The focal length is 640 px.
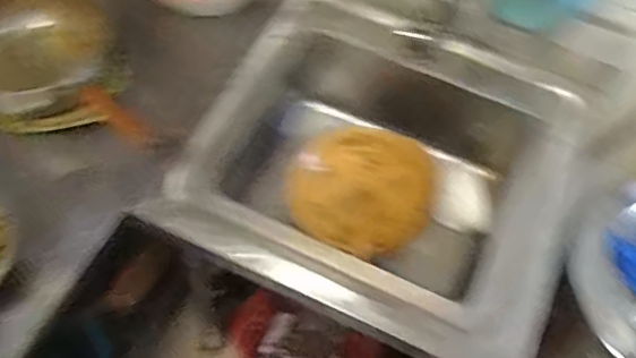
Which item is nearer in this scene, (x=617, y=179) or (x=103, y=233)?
(x=103, y=233)

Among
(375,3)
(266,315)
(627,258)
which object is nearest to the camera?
(627,258)

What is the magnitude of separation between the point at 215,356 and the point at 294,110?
2.152ft

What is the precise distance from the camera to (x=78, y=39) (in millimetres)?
869

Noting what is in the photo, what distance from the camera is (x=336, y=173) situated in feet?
3.053

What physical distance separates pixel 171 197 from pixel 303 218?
0.688ft

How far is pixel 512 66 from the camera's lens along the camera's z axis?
0.921 metres

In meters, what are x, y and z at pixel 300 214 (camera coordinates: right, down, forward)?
(-0.025, 0.051, 0.910)

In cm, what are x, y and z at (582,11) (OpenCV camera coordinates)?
(34.3, -21.7, 83.2)

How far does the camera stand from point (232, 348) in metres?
1.391

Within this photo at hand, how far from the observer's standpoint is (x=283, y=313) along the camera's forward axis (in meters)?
1.269

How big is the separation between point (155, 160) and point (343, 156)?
0.266m

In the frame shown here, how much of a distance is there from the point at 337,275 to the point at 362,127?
28.5 centimetres

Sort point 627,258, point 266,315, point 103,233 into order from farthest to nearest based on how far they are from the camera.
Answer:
point 266,315 > point 627,258 > point 103,233

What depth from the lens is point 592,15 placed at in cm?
83.4

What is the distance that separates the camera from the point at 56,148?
83.1 centimetres

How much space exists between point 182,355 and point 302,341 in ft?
0.971

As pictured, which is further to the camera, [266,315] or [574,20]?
[266,315]

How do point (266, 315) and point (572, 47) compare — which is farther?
point (266, 315)

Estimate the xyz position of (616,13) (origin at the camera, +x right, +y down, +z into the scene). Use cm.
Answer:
(38.5, -21.4, 82.9)

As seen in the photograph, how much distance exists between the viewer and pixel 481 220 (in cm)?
95.5

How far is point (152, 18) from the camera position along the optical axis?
0.910 meters

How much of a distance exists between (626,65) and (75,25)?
0.751m
